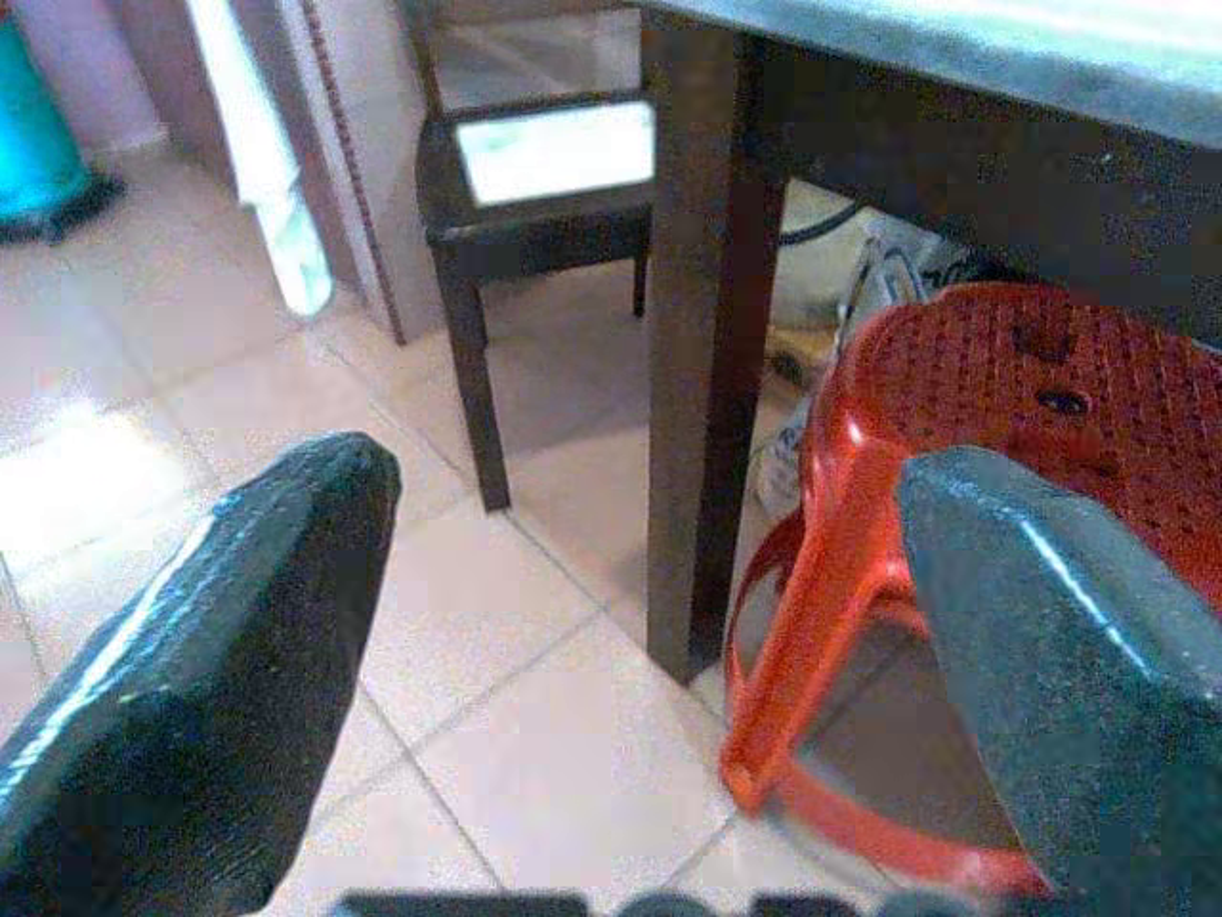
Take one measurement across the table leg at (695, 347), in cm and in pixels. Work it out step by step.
Real size ≈ 7.9 cm
Edge pixels: (652, 347), (762, 347)
Size in the image = 762 - 652 = 110 px
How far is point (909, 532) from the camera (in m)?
0.102
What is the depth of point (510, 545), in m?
1.012
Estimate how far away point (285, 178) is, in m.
1.232
